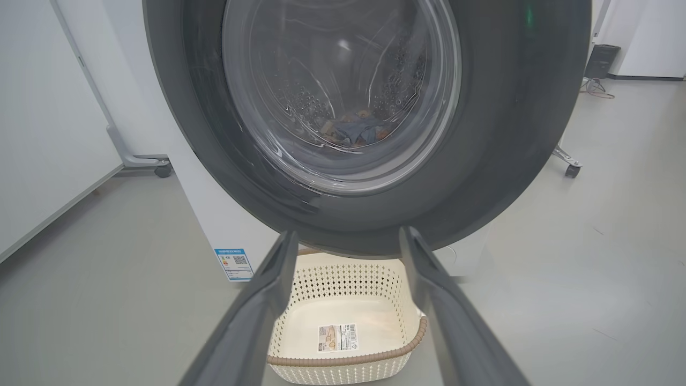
Query: How far is the spot at pixel 373,64 from where the picture was taken? Roughly is fine.
Result: approximately 15 in
Query: How far from the camera would you say the clothes at pixel 353,131 is? Roughly is fine.
Result: approximately 16 in
Query: Which is further into the scene, the spot at pixel 159,343 or the spot at pixel 390,166?
Result: the spot at pixel 159,343
Query: If I'm looking through this camera, how far away is the spot at pixel 431,28? Roughly is fine.
Result: approximately 12 in
